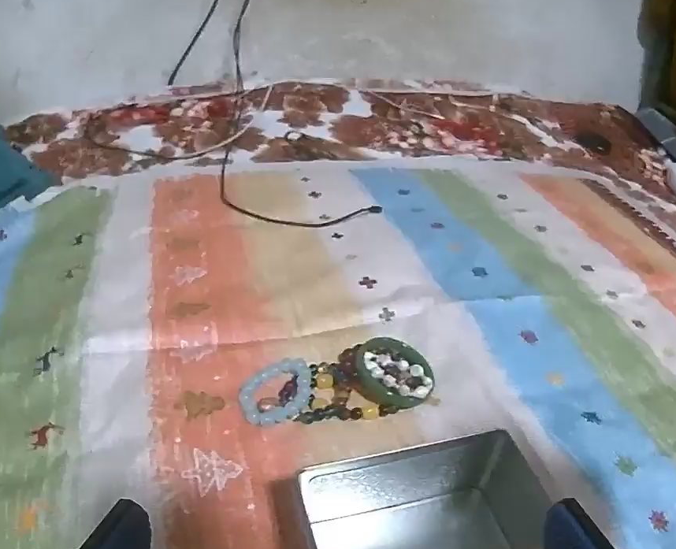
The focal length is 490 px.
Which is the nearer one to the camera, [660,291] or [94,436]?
[94,436]

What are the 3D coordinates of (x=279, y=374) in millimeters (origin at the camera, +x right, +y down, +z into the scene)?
(-50, 84, 401)

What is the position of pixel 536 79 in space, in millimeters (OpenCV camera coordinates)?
(527, -556, 1181)

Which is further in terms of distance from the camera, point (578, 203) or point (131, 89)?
point (131, 89)

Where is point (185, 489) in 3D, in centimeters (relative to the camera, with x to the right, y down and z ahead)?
(-10.4, 14.1, 29.1)

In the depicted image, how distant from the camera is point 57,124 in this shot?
876mm

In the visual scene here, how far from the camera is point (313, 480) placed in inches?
10.06

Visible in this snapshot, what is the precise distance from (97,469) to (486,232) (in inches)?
22.20

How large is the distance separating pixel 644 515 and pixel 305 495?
271 mm

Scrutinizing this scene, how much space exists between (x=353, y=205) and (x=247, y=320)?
11.34 inches

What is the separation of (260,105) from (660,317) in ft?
2.741

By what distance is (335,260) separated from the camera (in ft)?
1.836

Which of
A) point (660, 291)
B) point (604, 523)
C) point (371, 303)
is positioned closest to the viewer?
point (604, 523)

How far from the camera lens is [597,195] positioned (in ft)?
2.916

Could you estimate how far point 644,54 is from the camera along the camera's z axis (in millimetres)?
1176

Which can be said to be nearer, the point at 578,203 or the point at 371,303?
the point at 371,303

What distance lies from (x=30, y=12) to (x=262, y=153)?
2.184ft

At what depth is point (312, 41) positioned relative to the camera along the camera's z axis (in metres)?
1.023

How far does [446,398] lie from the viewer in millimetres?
394

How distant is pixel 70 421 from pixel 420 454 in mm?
273

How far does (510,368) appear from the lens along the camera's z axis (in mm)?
428

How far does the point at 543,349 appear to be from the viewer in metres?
0.458

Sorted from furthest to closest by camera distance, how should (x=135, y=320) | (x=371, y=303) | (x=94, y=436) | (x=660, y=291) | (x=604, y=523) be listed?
1. (x=660, y=291)
2. (x=371, y=303)
3. (x=135, y=320)
4. (x=94, y=436)
5. (x=604, y=523)
